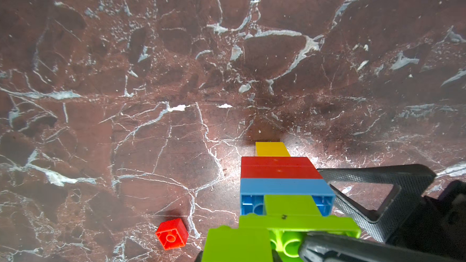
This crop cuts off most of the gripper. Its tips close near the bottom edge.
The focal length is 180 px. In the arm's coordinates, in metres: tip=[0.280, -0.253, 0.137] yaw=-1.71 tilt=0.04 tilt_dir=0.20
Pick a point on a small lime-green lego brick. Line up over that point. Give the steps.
Small lime-green lego brick: at (237, 261)
Spot straight below the gripper: (238, 257)
Error right in the image ≈ 0.000 m
Error up in the image ≈ 0.014 m (as if seen from straight overhead; perspective puts the point's pixel below the landing spot)
Image right, in the arm's axes = (cos(yaw), sin(yaw)) = (cos(-1.71), sin(-1.71)) = (-0.139, -0.990)
Image up, in the arm's axes = (-sin(yaw), cos(yaw)) = (0.990, -0.139)
Move = error right · image right + error up · image up = 0.000 · (-0.139, -0.990) + 0.014 · (0.990, -0.139) = (0.014, -0.002) m
Goal = tip + move = (0.280, -0.253) + (0.014, -0.002) = (0.294, -0.255) m
Distance to move = √(0.014² + (-0.002)²) = 0.014 m
Lined up to begin with (within 0.02 m)? 0.014 < 0.02, so yes
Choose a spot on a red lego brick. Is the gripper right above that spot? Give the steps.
Red lego brick: at (172, 233)
Spot straight below the gripper: (238, 257)
Error right in the image ≈ -0.092 m
Error up in the image ≈ -0.106 m (as if seen from straight overhead; perspective puts the point's pixel above the landing spot)
Image right, in the arm's axes = (cos(yaw), sin(yaw)) = (cos(-1.71), sin(-1.71)) = (-0.139, -0.990)
Image up, in the arm's axes = (-sin(yaw), cos(yaw)) = (0.990, -0.139)
Move = error right · image right + error up · image up = -0.092 · (-0.139, -0.990) + (-0.106) · (0.990, -0.139) = (-0.092, 0.106) m
Goal = tip + move = (0.280, -0.253) + (-0.092, 0.106) = (0.188, -0.147) m
Distance to move = √((-0.092)² + 0.106²) = 0.140 m
Lined up (within 0.02 m)? 0.140 ≥ 0.02, so no
